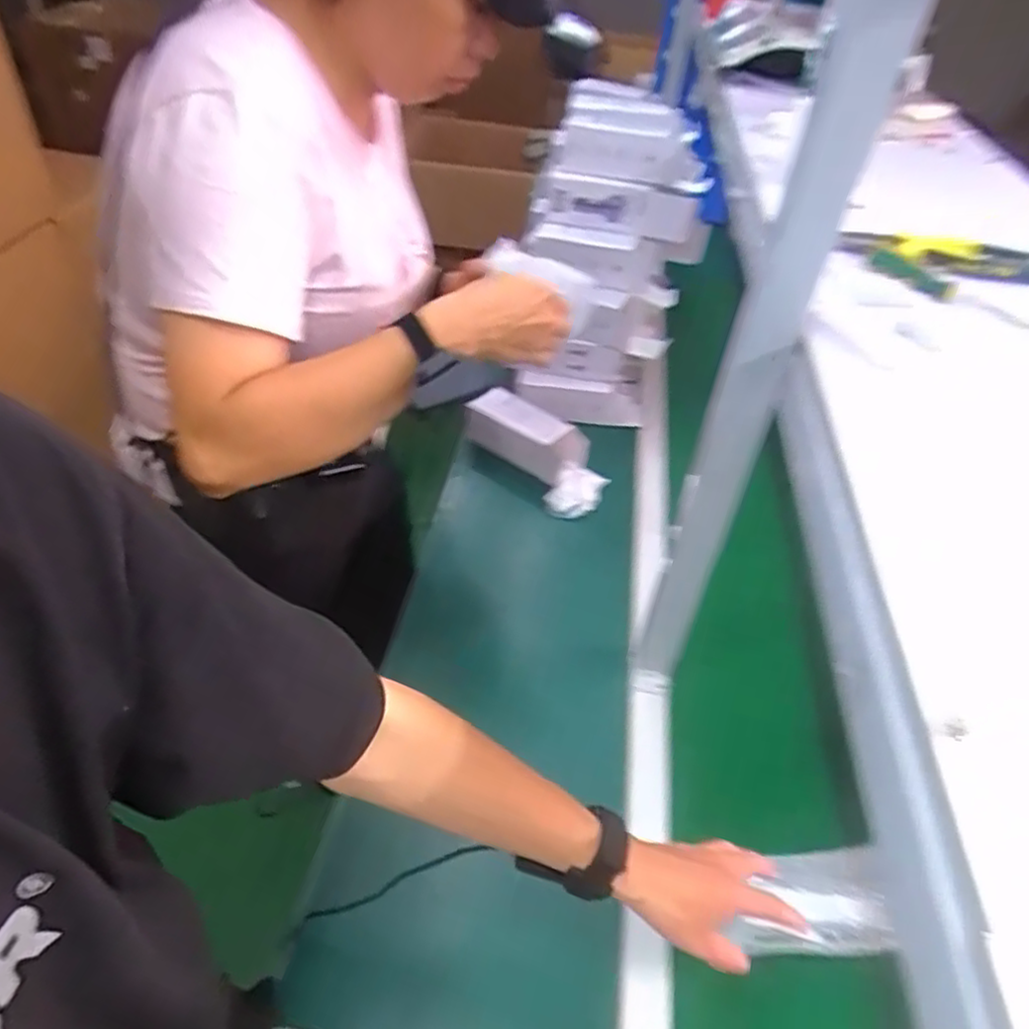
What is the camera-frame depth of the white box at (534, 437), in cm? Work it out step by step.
Edge pixels: (470, 402), (584, 466)
Physical size parallel to the image plane ≈ 21.8 cm
Size in pixels = √((584 - 470)² + (466 - 402)²) = 131 px
Focal length ≈ 690 px
Depth = focal length · physical size / size in pixels = 690 · 21.8 / 131 = 114.8 cm
